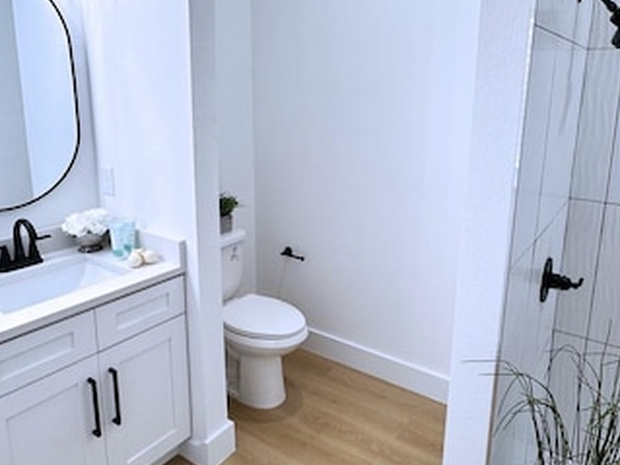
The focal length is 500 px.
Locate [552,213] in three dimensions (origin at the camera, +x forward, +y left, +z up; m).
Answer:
(1.53, -0.75, 0.07)

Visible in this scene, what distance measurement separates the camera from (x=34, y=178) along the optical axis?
1.96 m

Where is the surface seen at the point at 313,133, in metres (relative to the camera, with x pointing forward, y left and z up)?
(2.56, -0.03, 0.52)

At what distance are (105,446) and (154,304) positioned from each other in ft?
1.56

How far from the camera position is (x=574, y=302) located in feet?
6.08

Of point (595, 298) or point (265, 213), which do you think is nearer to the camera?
point (595, 298)

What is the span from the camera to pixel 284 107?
2.64 metres

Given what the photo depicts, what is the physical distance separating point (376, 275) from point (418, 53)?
108cm

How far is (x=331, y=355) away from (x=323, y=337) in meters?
0.10

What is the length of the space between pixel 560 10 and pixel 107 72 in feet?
5.27

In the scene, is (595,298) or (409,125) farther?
(409,125)

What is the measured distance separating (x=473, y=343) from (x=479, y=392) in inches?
4.8

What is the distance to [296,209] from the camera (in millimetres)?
2747

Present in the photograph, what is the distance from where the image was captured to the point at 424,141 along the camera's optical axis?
2.21 metres

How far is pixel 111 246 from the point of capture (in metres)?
2.04

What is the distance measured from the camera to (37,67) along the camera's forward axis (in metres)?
1.91

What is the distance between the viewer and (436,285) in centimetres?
234

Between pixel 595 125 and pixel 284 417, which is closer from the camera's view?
pixel 595 125

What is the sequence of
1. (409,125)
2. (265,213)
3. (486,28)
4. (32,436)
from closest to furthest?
(486,28), (32,436), (409,125), (265,213)

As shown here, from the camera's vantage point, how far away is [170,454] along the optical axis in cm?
209

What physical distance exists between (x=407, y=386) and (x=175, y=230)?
1.41 metres

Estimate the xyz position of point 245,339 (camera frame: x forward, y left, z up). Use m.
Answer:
(2.24, 0.27, -0.45)

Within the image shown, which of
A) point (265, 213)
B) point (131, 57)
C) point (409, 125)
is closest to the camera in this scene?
point (131, 57)
